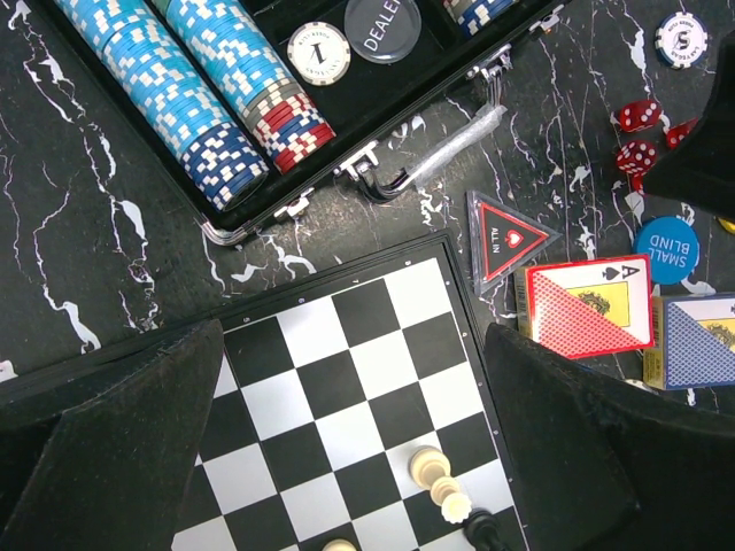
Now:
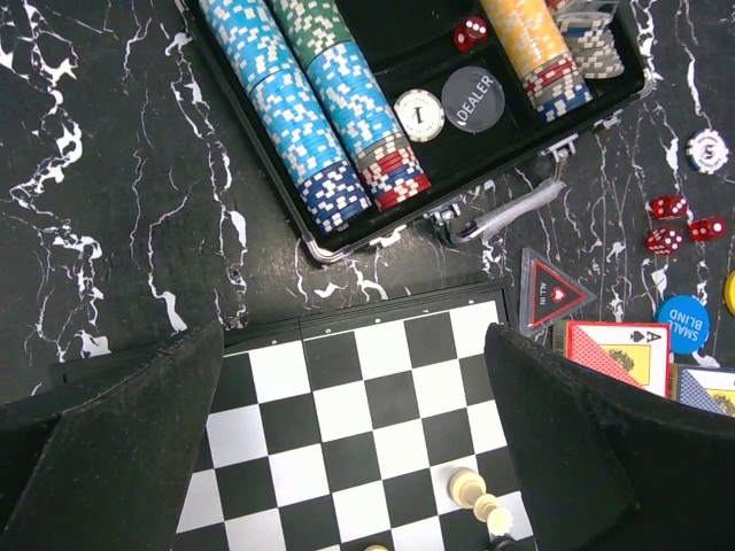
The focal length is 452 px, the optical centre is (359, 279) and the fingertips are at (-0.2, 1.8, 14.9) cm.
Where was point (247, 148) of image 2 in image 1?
[125, 125]
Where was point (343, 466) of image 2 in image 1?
[288, 463]
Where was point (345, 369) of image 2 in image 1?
[272, 358]
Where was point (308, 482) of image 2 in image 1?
[251, 485]
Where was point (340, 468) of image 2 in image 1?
[285, 466]
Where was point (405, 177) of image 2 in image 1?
[299, 131]
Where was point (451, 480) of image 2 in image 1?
[411, 461]
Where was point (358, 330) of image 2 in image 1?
[281, 313]
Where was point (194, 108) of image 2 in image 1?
[57, 88]
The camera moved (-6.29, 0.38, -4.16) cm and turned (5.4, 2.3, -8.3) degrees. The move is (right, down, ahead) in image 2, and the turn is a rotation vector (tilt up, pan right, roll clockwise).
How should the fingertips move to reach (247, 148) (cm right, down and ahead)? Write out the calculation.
Match in image 1: (125, 125)
Lens distortion: small
Corrected for the turn = (125, 125) rotated by (-5.4, -2.3, 8.3) degrees = (131, 136)
Disparity in x = 131 − 247 = -116 px
Pixels from centre = 131 − 359 = -228 px
Depth = (focal length × move right − pixels from centre × move ahead) / disparity = (452 × (-6.29) − (-228) × (-4.16)) / (-116) = (-2843.08 − 948.48) / (-116) = -3791.56 / (-116) = 32.7 cm
Right of the camera = (x − centre x) × depth / focal length = (247 − 359) × 32.7 / 452 = -8.1 cm
Down from the camera = (y − centre y) × depth / focal length = (148 − 279) × 32.7 / 452 = -9.5 cm
From the fingertips = (right, down, depth) − fingertips = (-8.1, -9.5, 32.7) − (-0.2, 1.8, 14.9) = (-7.9, -11.3, 17.8) cm
Would closing now pinch that exact spot? no
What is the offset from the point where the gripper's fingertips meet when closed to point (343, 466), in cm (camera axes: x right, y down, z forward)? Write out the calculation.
Match in image 1: (288, 463)
Lens distortion: small
Corrected for the turn = (288, 463) rotated by (-5.4, -2.3, 8.3) degrees = (235, 502)
Disparity in x = 235 − 343 = -108 px
Pixels from centre = 235 − 359 = -124 px
Depth = (focal length × move right − pixels from centre × move ahead) / disparity = (452 × (-6.29) − (-124) × (-4.16)) / (-108) = (-2843.08 − 515.84) / (-108) = -3358.92 / (-108) = 31.1 cm
Right of the camera ≈ -1.0 cm
Down from the camera ≈ 13.0 cm
From the fingertips = (right, down, depth) − fingertips = (-1.0, 13.0, 31.1) − (-0.2, 1.8, 14.9) = (-0.8, 11.2, 16.2) cm
Would closing now pinch that exact spot? no
